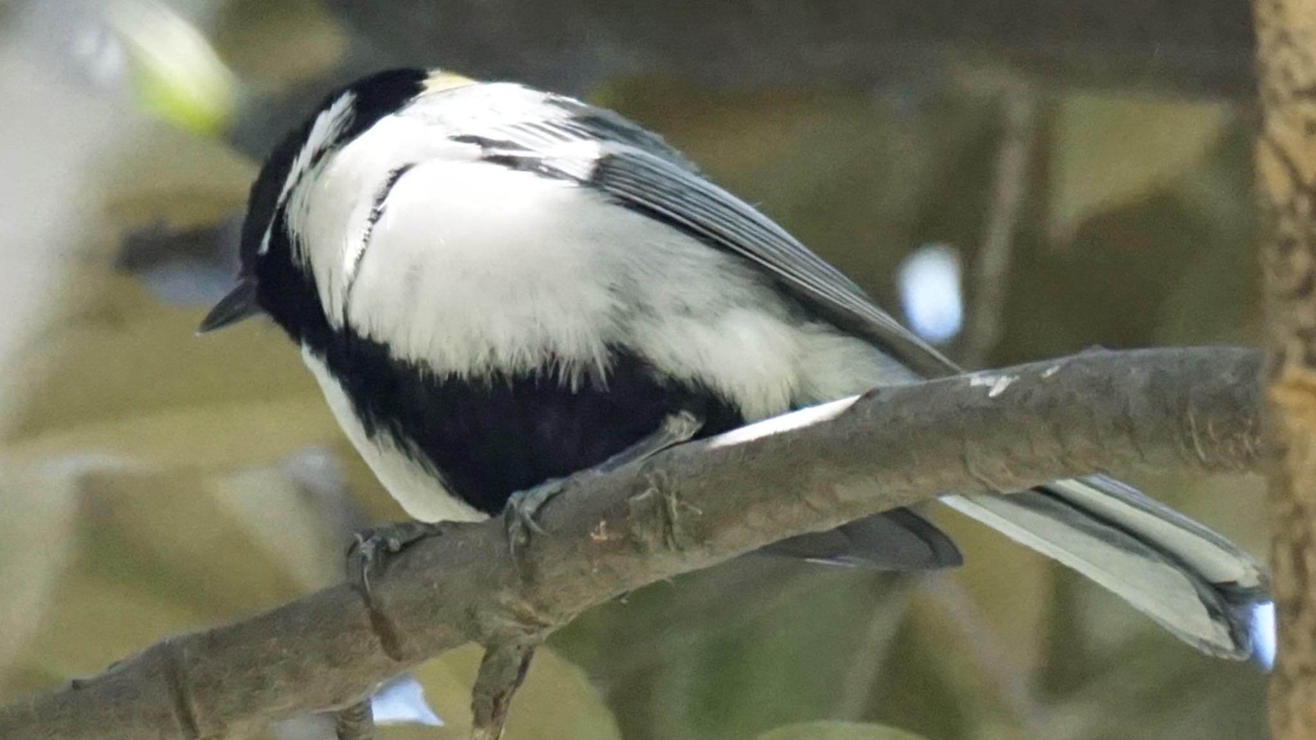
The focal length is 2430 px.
the bird at column 617, row 329 camera depth (inches): 10.5
the surface at column 1209, row 630 depth from viewpoint (inches): 9.9
sensor-to-surface at column 47, row 390 distance (inches): 12.8
Euclidean distance the bird at column 617, row 329 to the surface at column 47, row 390 (inches): 3.8
distance the surface at column 995, row 47 to the surface at column 1209, row 630 (inches): 4.0
depth reading for the surface at column 995, row 47 (inches): 12.7
